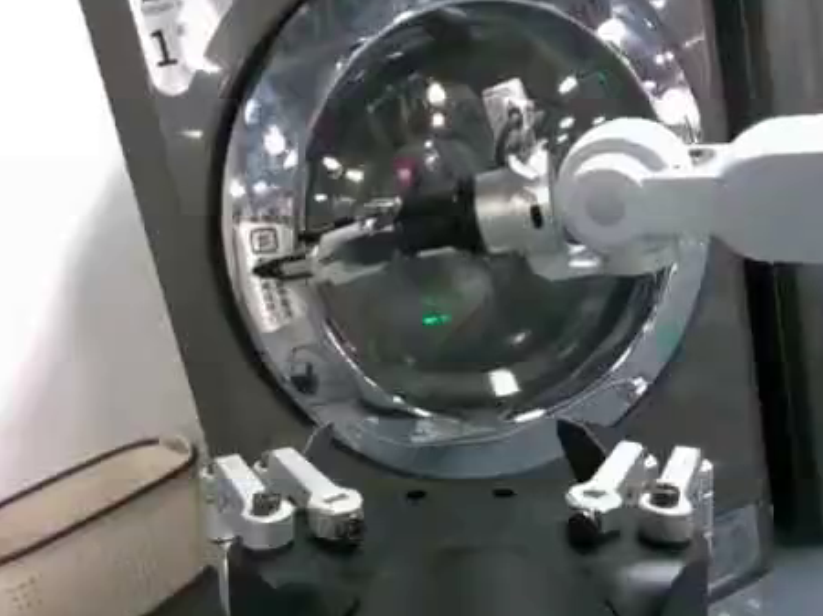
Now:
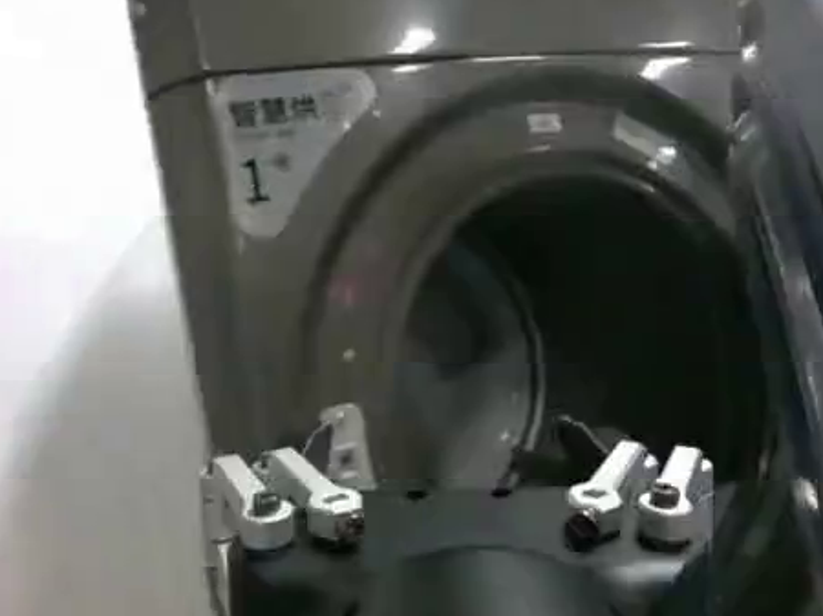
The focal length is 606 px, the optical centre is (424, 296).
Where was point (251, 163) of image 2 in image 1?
[158, 33]
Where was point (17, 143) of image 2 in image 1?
[23, 0]
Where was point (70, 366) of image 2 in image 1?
[100, 208]
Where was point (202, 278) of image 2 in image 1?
[133, 130]
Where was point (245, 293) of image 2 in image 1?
[165, 141]
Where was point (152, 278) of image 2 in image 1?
hidden
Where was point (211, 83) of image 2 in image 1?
out of view
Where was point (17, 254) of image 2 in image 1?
[40, 109]
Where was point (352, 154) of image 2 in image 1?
[243, 19]
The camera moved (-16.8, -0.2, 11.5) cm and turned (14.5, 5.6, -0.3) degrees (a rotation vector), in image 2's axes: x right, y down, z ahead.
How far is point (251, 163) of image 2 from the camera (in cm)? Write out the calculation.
In image 1: (158, 33)
Lens distortion: small
Without the rotation = (158, 33) rotated by (-14.5, -5.6, 0.3) degrees = (108, 191)
Shift in x = 108 - 251 = -143 px
Pixels from centre = 108 - 424 = -316 px
Depth = (focal length · move right - pixels from centre · move ahead) / shift = (606 · (-16.8) - (-316) · 11.5) / (-143) = (-10180.8 - (-3634)) / (-143) = -6546.8 / (-143) = 45.8 cm
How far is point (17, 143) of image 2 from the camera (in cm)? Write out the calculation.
In image 1: (23, 0)
Lens distortion: small
Without the rotation = (23, 0) rotated by (-14.5, -5.6, 0.3) degrees = (-26, 157)
Shift in x = -26 - 17 = -43 px
Pixels from centre = -26 - 424 = -450 px
Depth = (focal length · move right - pixels from centre · move ahead) / shift = (606 · (-16.8) - (-450) · 11.5) / (-43) = (-10180.8 - (-5175)) / (-43) = -5005.8 / (-43) = 116.4 cm
